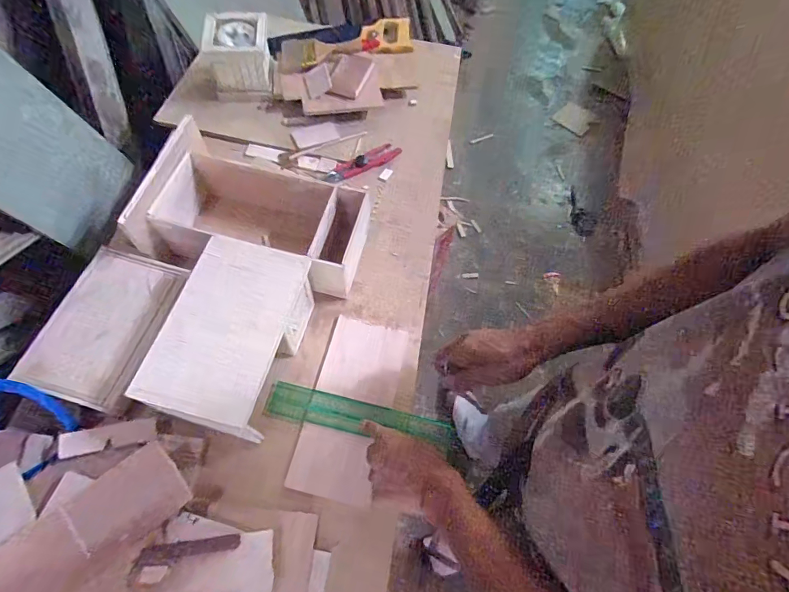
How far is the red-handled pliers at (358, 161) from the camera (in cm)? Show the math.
Edge pixels: (324, 180), (400, 147)
Physical size across the line of sight: about 15.5 cm
Size in the image = sqrt((400 - 324)^2 + (180 - 147)^2) = 83 px
Focal length: about 420 px
Depth = focal length * physical size / size in the image = 420 * 15.5 / 83 = 78.4 cm
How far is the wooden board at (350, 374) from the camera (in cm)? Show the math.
Edge pixels: (372, 324), (325, 499)
Physical size across the line of sight: about 26.0 cm
Size in the image = sqrt((372 - 325)^2 + (499 - 324)^2) = 181 px
Depth = focal length * physical size / size in the image = 420 * 26.0 / 181 = 60.3 cm
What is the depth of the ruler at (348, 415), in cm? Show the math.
Edge pixels: (269, 397), (455, 442)
Physical size across the line of sight: about 26.7 cm
Size in the image = sqrt((455 - 269)^2 + (442 - 397)^2) = 191 px
Depth = focal length * physical size / size in the image = 420 * 26.7 / 191 = 58.7 cm
